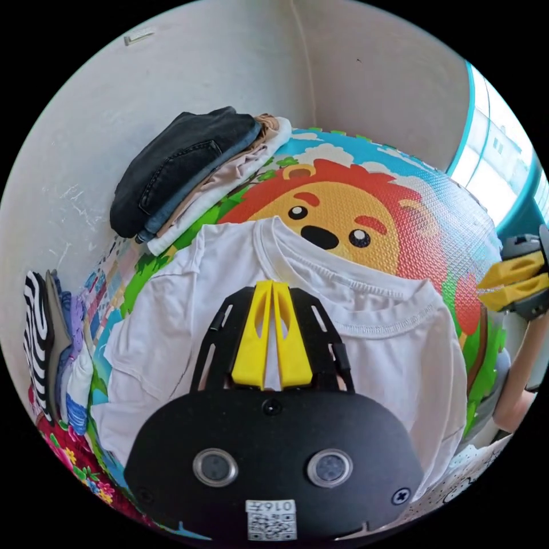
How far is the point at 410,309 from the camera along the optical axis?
0.158 m

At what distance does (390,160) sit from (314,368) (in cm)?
48.9

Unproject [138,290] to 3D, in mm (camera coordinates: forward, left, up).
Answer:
(278, 310, -27)

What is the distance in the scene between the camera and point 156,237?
28.6cm

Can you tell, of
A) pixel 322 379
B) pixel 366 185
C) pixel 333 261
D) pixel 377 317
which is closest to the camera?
pixel 322 379

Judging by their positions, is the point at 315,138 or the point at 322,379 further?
the point at 315,138

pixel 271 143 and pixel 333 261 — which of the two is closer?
pixel 333 261

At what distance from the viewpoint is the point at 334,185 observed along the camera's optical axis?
0.902 feet

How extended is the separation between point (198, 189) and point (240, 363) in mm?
354

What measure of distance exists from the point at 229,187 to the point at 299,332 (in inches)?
14.32

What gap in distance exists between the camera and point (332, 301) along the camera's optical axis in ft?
0.620

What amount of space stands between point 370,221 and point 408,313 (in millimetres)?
155

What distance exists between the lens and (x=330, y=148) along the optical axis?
337 millimetres

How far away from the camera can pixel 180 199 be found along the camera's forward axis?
0.275 metres

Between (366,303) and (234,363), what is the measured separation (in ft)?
0.554

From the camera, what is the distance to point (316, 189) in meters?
0.280

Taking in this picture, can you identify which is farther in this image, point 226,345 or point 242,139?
point 242,139

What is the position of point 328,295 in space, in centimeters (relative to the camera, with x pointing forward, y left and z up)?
(19.4, -6.3, -2.1)

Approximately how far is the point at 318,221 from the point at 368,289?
5.24 inches

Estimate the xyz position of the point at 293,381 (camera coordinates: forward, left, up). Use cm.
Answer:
(5.9, -0.6, -4.3)

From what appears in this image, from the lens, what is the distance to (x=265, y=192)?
30.8 centimetres

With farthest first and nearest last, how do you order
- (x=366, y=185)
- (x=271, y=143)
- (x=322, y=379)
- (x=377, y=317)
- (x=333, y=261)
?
(x=271, y=143) > (x=366, y=185) > (x=333, y=261) > (x=377, y=317) > (x=322, y=379)

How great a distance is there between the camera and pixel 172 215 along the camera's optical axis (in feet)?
0.927
